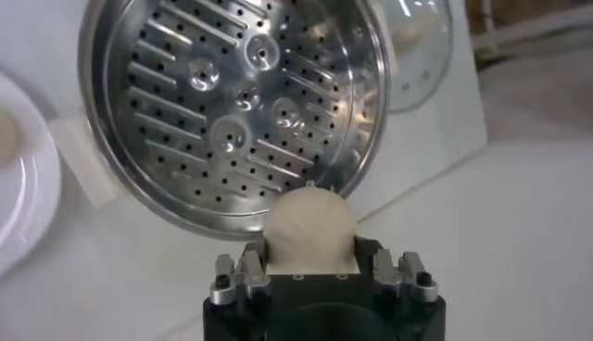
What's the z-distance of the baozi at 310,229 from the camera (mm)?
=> 213 millimeters.
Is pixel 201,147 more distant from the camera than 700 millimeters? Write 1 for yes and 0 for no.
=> 0
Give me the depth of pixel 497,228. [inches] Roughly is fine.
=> 19 inches.
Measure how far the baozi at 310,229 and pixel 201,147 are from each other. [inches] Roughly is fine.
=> 8 inches.
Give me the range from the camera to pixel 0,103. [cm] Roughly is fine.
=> 37 centimeters.
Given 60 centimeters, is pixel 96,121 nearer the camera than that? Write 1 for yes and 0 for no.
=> 1
